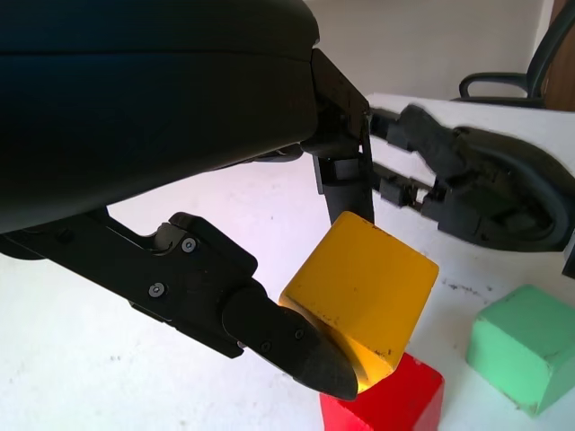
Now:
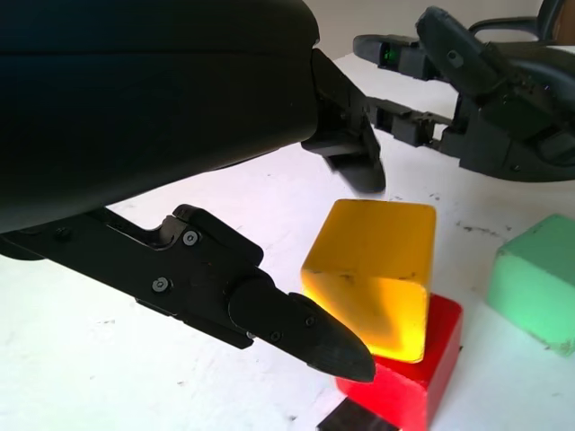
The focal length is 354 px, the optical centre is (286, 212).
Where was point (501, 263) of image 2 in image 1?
[478, 328]
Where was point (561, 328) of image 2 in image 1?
[529, 391]
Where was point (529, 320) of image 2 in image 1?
[502, 380]
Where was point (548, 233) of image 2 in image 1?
[519, 304]
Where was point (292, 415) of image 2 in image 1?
out of view
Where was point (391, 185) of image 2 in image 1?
hidden
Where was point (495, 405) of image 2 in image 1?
out of view
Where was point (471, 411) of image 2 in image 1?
out of view
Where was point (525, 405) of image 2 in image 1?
out of view
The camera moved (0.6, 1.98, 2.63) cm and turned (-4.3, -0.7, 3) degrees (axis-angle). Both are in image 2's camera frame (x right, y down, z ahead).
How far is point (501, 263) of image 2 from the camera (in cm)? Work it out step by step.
Same point in image 1: (478, 328)
Lens distortion: small
Without the rotation = (478, 328) rotated by (4.3, 0.7, -3) degrees = (485, 290)
Disparity in y = 290 - 263 = 27 px
Pixels from centre = 290 - 212 = 78 px
Depth = (focal length × move down - pixels from centre × move ahead) / disparity = (354 × 1.98 - 78 × 2.63) / 27 = (700.92 - 205.14) / 27 = 495.78 / 27 = 18.4 cm
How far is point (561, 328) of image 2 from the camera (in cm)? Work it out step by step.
Same point in image 1: (529, 391)
Lens distortion: small
Without the rotation = (529, 391) rotated by (4.3, 0.7, -3) degrees = (535, 348)
Disparity in x = 535 - 561 = -26 px
Pixels from centre = 535 - 286 = 249 px
Depth = (focal length × move right - pixels from centre × move ahead) / disparity = (354 × 0.6 - 249 × 2.63) / (-26) = (212.4 - 654.87) / (-26) = -442.47 / (-26) = 17.0 cm
